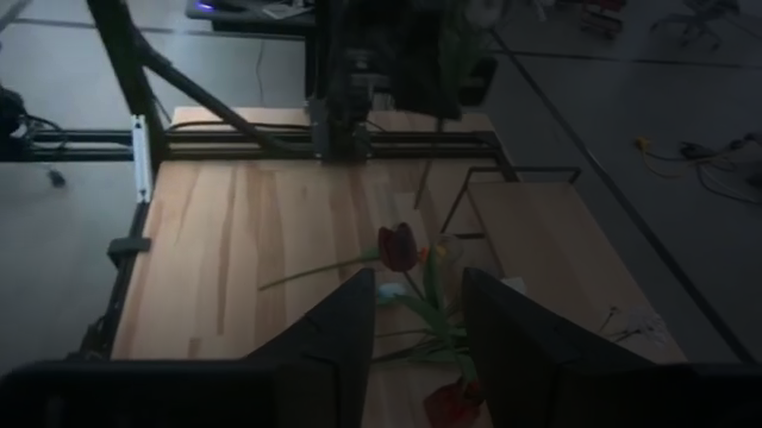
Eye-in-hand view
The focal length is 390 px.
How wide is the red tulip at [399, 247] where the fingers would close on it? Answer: The real-world width of the red tulip at [399, 247] is close to 3.5 cm.
